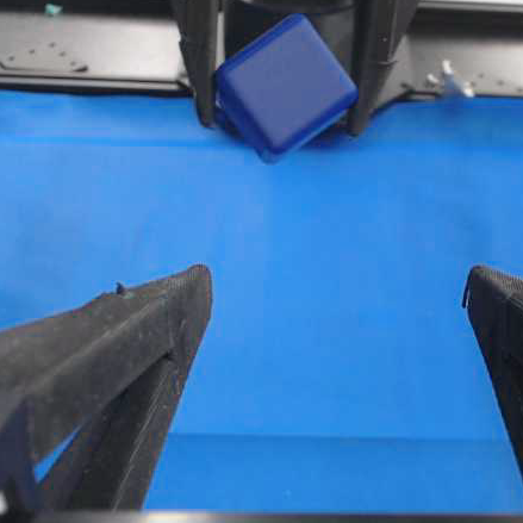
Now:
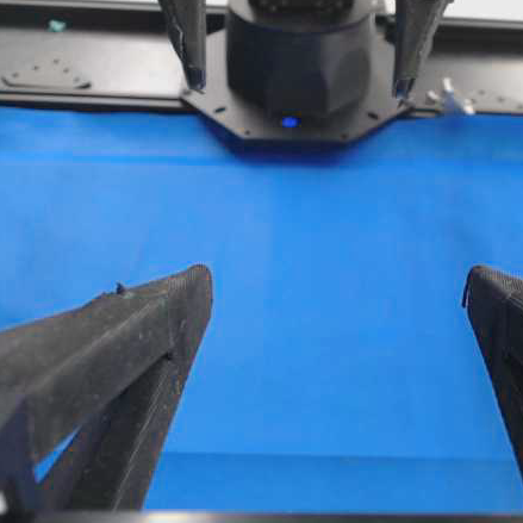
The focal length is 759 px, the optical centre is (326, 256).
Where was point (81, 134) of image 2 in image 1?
[78, 117]
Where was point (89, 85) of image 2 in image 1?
[87, 68]
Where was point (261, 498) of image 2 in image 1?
[260, 481]
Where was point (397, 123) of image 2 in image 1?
[396, 106]
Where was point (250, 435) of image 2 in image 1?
[249, 418]
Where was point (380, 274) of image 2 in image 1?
[379, 258]
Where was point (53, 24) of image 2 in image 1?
[49, 8]
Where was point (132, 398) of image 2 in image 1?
on the gripper
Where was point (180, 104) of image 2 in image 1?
[178, 87]
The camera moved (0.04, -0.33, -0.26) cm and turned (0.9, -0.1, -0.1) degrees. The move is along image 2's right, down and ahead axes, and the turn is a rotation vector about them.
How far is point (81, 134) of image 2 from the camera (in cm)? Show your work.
In image 1: (78, 117)
Lens distortion: small
Without the rotation = (78, 117) rotated by (-0.9, 0.1, 0.1) degrees = (80, 129)
Disparity in y = 129 − 134 = -5 px, too small to triangulate
Estimated depth ≈ 58.1 cm
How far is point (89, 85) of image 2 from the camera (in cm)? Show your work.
In image 1: (87, 68)
Lens distortion: small
Without the rotation = (87, 68) rotated by (-0.9, 0.1, 0.1) degrees = (90, 80)
Disparity in y = 80 − 85 = -5 px, too small to triangulate
Estimated depth ≈ 63.1 cm
